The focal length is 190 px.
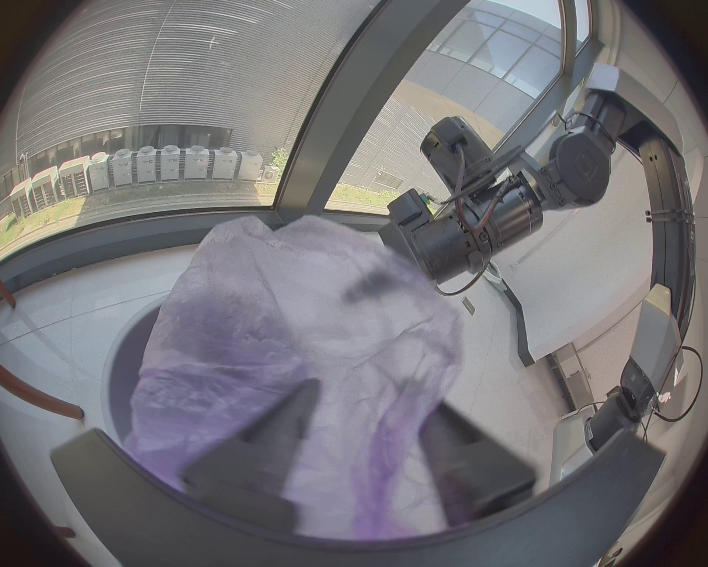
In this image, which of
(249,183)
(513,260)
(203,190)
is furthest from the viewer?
(513,260)

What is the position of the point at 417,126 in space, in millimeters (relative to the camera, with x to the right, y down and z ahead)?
(281, -685, 669)

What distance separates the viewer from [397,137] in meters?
0.674

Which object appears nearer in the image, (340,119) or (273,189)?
(340,119)

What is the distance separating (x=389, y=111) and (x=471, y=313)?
3.777ft

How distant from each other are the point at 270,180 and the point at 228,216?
17.1 centimetres

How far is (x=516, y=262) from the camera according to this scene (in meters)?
1.963

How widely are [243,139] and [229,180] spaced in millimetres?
126

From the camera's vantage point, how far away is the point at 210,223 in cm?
44.7

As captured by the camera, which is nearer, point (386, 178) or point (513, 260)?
point (386, 178)

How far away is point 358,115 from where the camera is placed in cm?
34.1

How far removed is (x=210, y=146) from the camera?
34.6 centimetres

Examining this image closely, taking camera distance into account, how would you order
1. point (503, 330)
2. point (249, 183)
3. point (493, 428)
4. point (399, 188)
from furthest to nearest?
1. point (503, 330)
2. point (399, 188)
3. point (493, 428)
4. point (249, 183)

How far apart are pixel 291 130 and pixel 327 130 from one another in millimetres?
136

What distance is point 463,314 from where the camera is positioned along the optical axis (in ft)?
3.355

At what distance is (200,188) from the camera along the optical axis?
1.348 feet

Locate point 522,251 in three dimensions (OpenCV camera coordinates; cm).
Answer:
(209.2, -39.2, 188.2)

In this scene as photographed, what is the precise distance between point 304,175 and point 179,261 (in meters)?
0.408

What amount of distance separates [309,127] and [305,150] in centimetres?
6.7

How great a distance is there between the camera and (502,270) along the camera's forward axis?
211.5 cm

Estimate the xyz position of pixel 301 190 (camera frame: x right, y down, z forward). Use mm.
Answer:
(-147, -263, 500)

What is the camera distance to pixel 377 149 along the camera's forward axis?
0.685 metres

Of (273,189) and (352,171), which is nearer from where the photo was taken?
(273,189)
